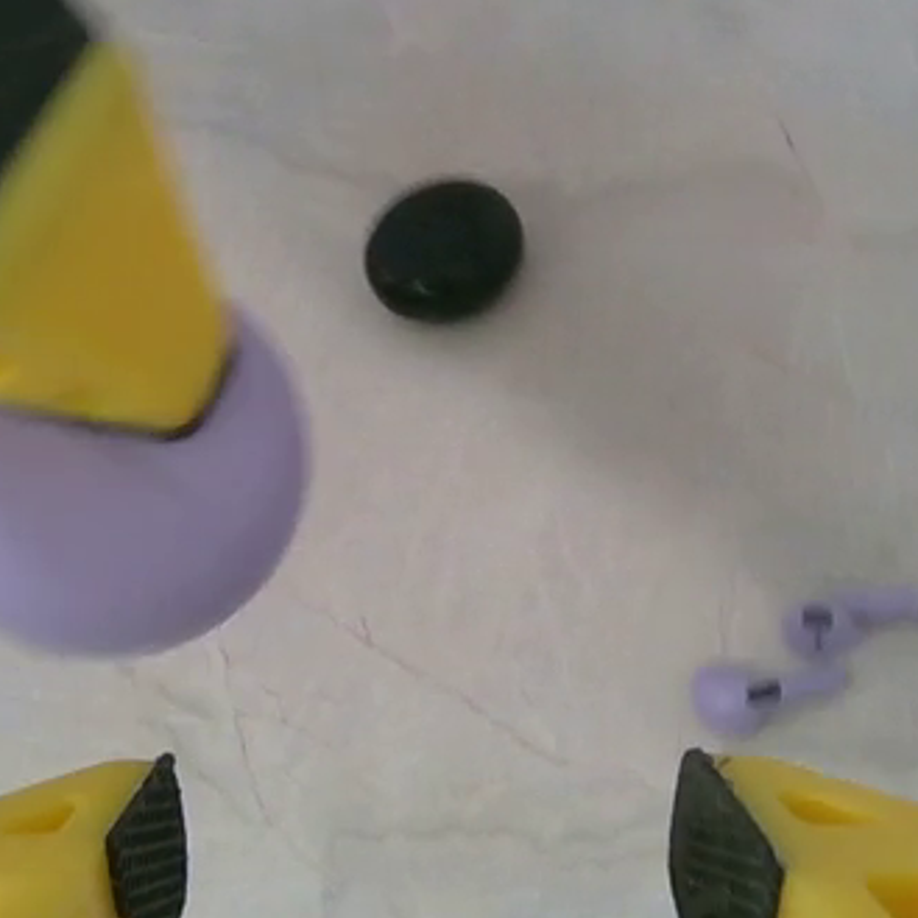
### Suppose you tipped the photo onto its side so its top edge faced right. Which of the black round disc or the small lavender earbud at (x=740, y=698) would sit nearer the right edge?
The black round disc

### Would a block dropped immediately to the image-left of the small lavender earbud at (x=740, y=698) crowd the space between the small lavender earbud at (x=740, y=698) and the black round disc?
Yes

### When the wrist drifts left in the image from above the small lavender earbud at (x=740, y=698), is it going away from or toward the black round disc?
Toward

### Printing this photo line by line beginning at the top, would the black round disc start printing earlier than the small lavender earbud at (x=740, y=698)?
Yes

